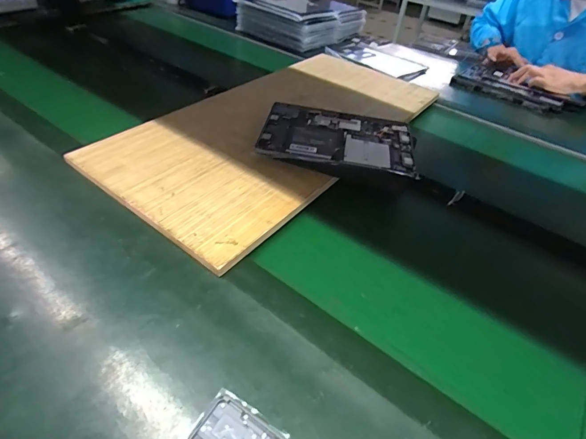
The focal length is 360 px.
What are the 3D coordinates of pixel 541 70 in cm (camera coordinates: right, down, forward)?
(63.1, -37.7, 90.4)

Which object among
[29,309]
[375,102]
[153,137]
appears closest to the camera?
[29,309]

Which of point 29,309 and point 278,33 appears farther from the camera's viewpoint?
point 278,33

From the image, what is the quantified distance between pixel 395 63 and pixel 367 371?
931 millimetres

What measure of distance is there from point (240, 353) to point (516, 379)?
28.6 centimetres

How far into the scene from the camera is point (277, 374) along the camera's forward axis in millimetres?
354

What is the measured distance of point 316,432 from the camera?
0.32 m

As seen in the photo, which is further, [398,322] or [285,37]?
[285,37]

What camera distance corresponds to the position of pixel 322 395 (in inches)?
13.45

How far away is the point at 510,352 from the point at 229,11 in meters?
1.14

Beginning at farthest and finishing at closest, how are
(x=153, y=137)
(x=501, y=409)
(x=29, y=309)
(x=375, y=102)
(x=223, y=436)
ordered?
(x=375, y=102) → (x=153, y=137) → (x=29, y=309) → (x=501, y=409) → (x=223, y=436)

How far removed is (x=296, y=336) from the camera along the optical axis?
0.38 m

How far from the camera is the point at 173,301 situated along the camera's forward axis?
0.41 meters

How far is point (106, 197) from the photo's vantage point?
20.21 inches

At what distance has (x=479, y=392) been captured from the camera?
1.187 ft

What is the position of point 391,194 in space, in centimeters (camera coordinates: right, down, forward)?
(16.4, -4.2, 59.7)

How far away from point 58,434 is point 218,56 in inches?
44.23

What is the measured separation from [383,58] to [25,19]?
1110 millimetres

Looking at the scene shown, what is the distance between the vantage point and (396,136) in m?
0.63

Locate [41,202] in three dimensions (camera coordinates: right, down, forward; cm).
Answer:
(-36.2, -2.4, 51.3)

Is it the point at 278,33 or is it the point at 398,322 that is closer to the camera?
the point at 398,322

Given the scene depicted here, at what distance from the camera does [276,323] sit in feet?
1.27

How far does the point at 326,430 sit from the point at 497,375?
0.632ft
